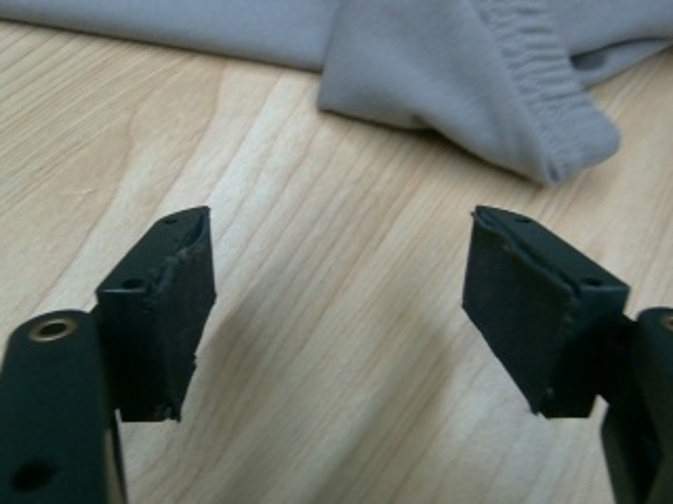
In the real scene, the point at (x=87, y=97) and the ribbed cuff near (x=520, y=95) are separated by 5.2 in, point to point.
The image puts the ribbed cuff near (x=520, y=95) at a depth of 5.2 in.
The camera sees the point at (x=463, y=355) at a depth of 4.6 in.
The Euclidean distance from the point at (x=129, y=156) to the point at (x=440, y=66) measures 3.8 in.
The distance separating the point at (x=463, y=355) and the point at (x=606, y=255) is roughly 2.1 in.
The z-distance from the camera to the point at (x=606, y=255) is 5.2 in.
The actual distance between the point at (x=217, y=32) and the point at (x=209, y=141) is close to 1.6 in.
